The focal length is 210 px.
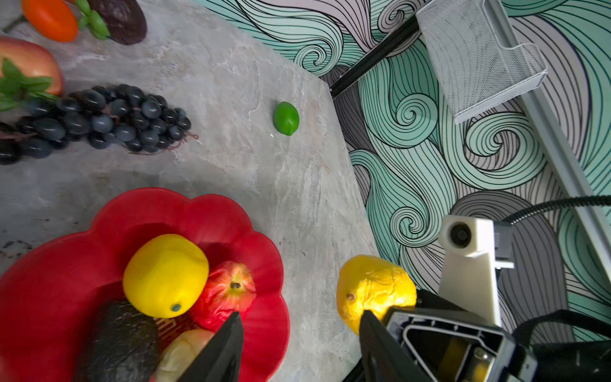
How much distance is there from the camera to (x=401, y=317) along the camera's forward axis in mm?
132

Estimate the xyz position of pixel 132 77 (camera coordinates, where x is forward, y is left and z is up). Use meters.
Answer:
(0.290, 0.229, 0.150)

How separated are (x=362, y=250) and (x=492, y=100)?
0.42 metres

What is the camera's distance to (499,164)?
50.4 cm

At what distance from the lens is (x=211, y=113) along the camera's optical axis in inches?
14.27

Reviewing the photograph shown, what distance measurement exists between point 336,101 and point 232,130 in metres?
0.54

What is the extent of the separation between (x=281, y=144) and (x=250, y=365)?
361 mm

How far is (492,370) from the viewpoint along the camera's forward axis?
13.2 cm

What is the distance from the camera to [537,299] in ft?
1.53

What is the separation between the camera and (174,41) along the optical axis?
356 millimetres

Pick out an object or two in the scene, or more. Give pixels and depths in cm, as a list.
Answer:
- yellow pear (373,290): 13.6 cm

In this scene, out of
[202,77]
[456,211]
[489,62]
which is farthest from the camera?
[456,211]

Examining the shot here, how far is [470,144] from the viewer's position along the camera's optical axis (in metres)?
0.54

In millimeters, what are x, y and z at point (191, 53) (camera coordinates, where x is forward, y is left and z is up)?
(372, 190, 232)

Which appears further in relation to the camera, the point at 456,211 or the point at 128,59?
the point at 456,211

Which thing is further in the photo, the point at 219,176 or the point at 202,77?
the point at 202,77

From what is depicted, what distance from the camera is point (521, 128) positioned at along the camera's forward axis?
47.7cm

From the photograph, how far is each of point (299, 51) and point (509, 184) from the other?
2.029 ft
